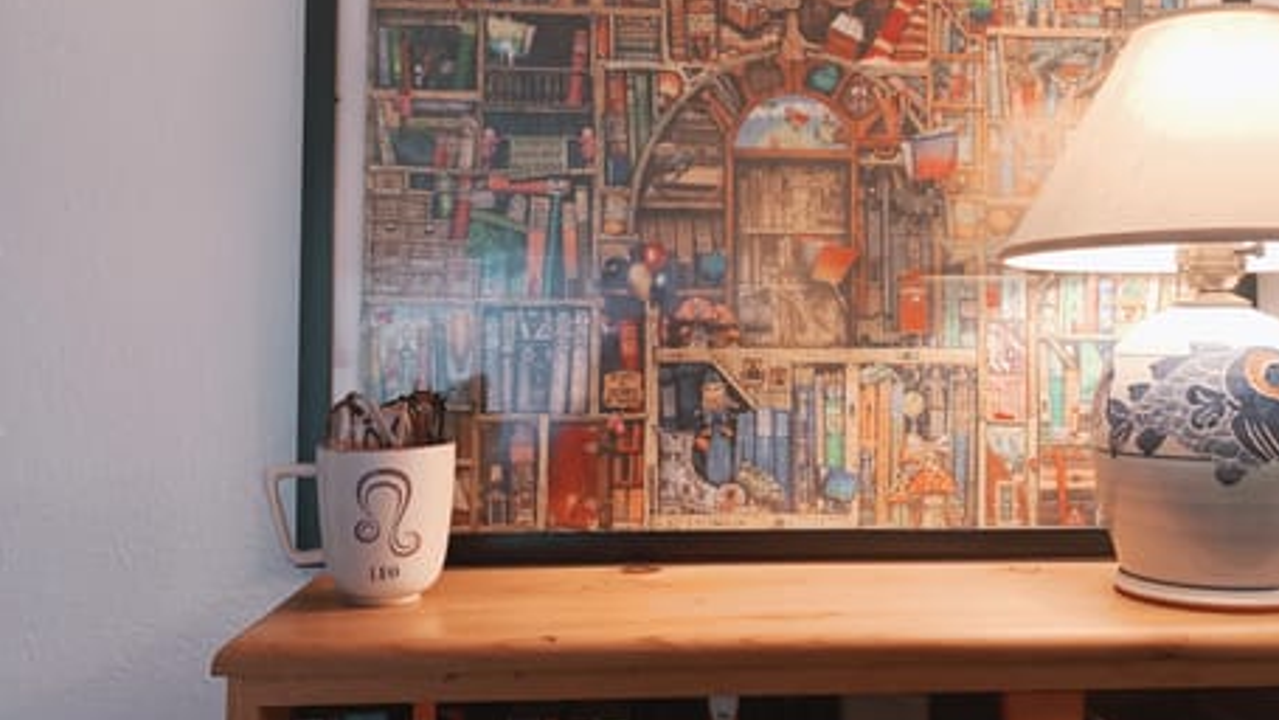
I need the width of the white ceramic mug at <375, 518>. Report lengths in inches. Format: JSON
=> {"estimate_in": 5.1}
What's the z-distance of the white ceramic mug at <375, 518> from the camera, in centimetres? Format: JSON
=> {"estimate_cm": 86.0}
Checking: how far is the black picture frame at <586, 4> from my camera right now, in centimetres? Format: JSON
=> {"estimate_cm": 104.6}
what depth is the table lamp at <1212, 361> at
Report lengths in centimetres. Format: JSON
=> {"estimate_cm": 84.1}
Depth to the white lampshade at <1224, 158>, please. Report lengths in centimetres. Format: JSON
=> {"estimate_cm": 82.9}
